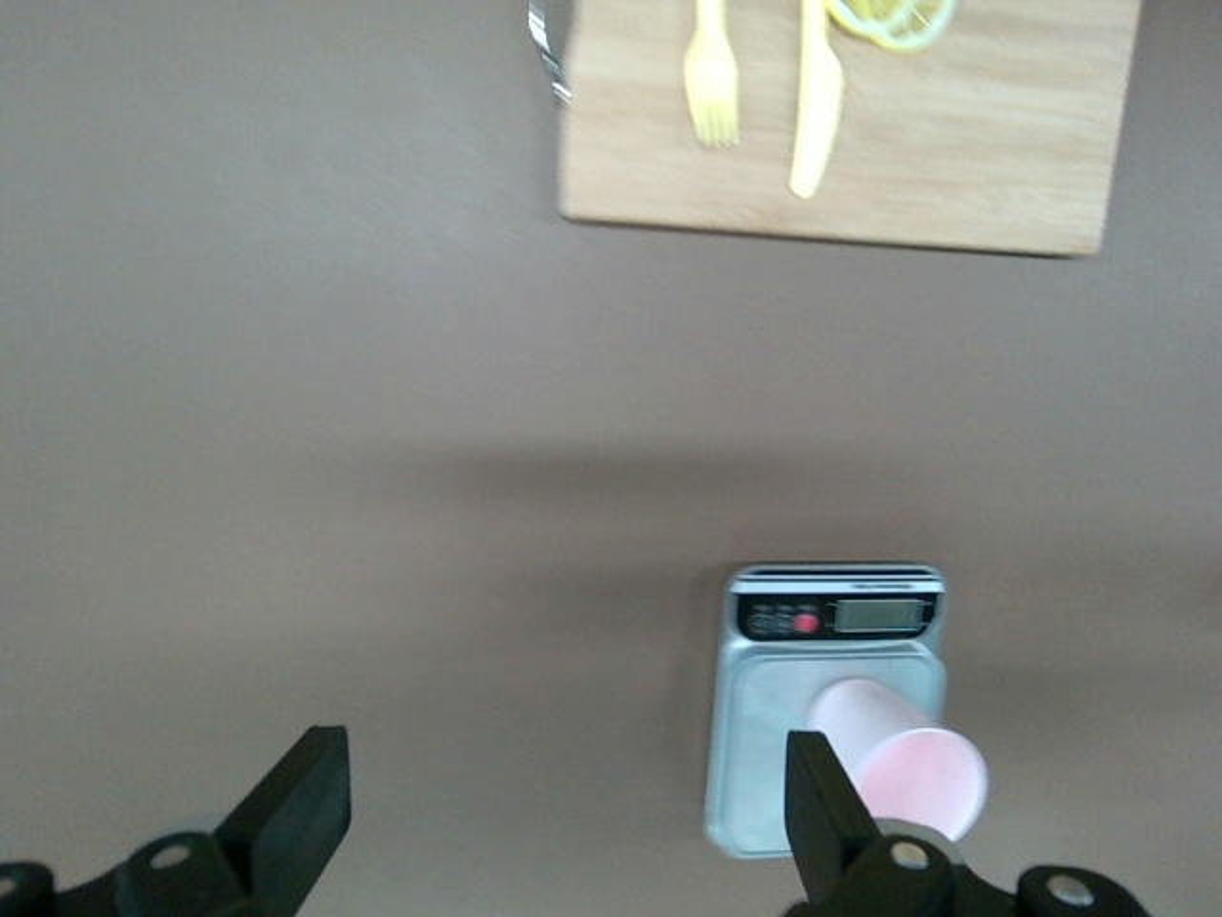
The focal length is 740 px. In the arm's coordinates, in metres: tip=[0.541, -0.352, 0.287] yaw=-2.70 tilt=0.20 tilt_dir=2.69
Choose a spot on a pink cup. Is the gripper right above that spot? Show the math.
Pink cup: pixel (913, 772)
Where the gripper would land: (538, 456)
Error right in the picture: about 0.189 m
Error up in the picture: about -0.156 m
Picture right, in the arm's axes = (cos(yaw), sin(yaw)) = (cos(-2.70), sin(-2.70)) = (-0.904, -0.427)
Picture up, in the arm's axes = (-sin(yaw), cos(yaw)) = (0.427, -0.904)
Move = error right * picture right + error up * picture up = 0.189 * (-0.904, -0.427) + (-0.156) * (0.427, -0.904) = (-0.237, 0.060) m
New position = tip + move = (0.541, -0.352) + (-0.237, 0.060) = (0.304, -0.292) m
Distance to move = sqrt((-0.237)^2 + 0.060^2) = 0.244 m
Lined up (within 0.02 m)? 0.244 >= 0.02, so no
